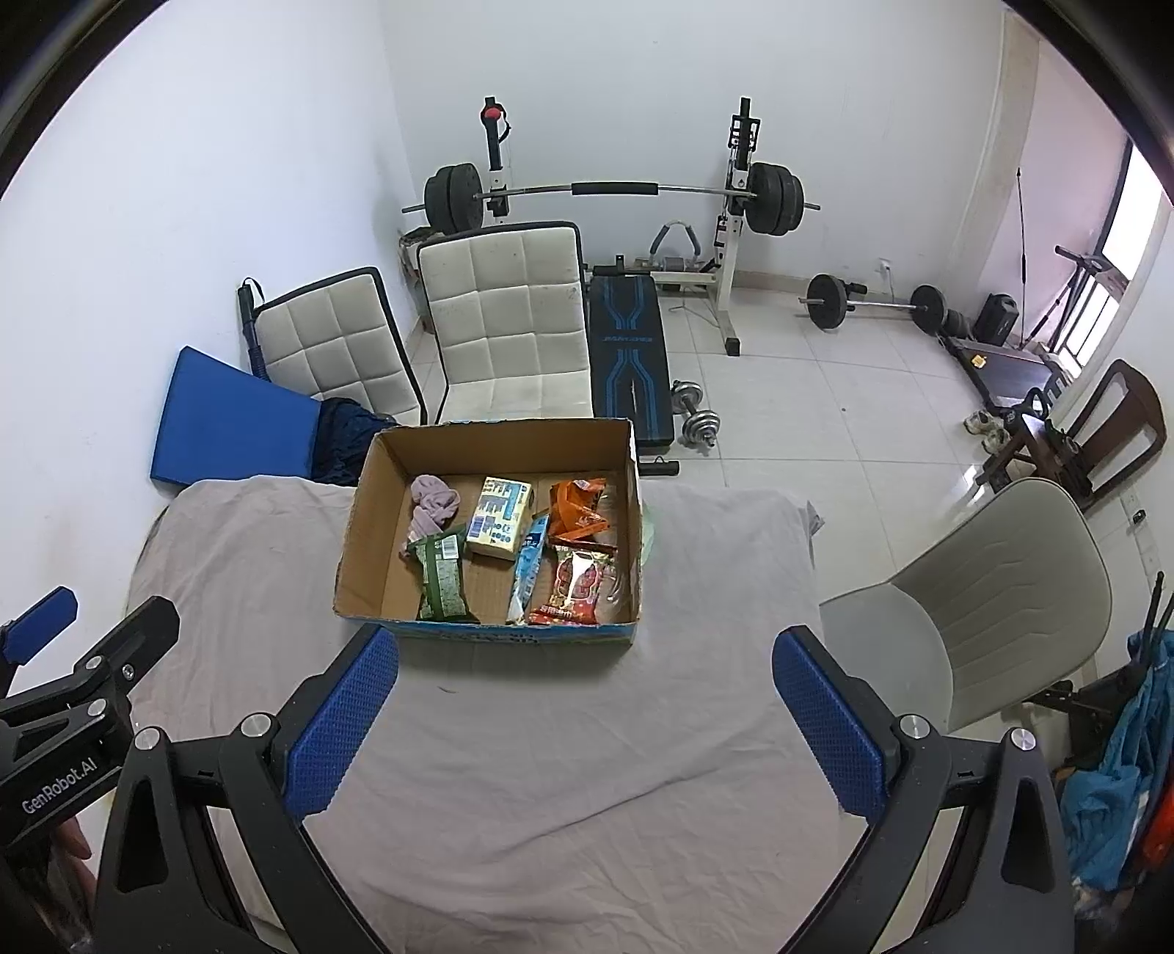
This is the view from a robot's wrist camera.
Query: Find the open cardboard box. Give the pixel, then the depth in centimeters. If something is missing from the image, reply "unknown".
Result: (367, 514), 50.5 centimeters
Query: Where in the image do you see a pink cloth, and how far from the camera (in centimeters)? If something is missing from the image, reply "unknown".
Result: (432, 503), 54.5 centimeters
